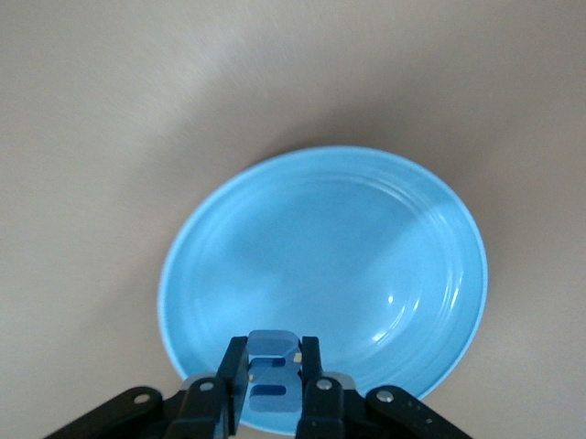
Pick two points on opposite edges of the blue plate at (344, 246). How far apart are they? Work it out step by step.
Physical size ≈ 18.6 cm
Opposite edges: (169, 252), (486, 282)
Apparent size = sqrt((486 - 169)^2 + (282 - 252)^2) = 318 px
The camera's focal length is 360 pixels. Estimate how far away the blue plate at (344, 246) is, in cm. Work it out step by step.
Depth = focal length * physical size / apparent size = 360 * 18.6 / 318 = 21.1 cm
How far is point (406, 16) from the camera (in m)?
0.187
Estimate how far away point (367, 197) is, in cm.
20.7
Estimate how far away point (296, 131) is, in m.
0.201
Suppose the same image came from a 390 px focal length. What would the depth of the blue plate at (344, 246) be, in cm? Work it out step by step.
Depth = focal length * physical size / apparent size = 390 * 18.6 / 318 = 22.8 cm
